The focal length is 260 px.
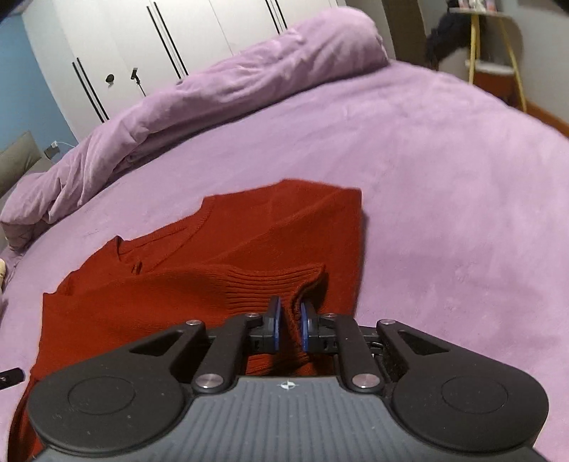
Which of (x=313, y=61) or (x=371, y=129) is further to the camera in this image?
(x=313, y=61)

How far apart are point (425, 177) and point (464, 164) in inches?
2.00

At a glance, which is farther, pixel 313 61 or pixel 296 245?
pixel 313 61

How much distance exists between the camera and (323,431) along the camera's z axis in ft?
0.135

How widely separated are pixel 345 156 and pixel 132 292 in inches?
10.46

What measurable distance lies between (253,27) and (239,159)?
1.711 meters

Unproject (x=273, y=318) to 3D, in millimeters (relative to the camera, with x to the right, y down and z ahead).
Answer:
(-6, 31, 105)

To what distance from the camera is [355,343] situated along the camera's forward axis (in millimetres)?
76

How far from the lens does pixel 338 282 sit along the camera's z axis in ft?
0.516

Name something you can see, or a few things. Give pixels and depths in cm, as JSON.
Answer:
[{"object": "sweater", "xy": [177, 295], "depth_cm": 17.9}]

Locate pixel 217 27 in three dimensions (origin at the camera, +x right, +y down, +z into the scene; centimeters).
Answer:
(-50.0, -150.6, 137.9)

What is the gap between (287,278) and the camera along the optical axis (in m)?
0.155

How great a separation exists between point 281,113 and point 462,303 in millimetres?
491

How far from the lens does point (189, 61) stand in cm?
152.6

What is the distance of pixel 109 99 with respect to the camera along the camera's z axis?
62.01 inches

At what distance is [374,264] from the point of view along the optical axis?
0.604 feet

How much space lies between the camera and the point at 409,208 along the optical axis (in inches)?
8.17

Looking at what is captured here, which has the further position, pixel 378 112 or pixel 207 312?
pixel 378 112
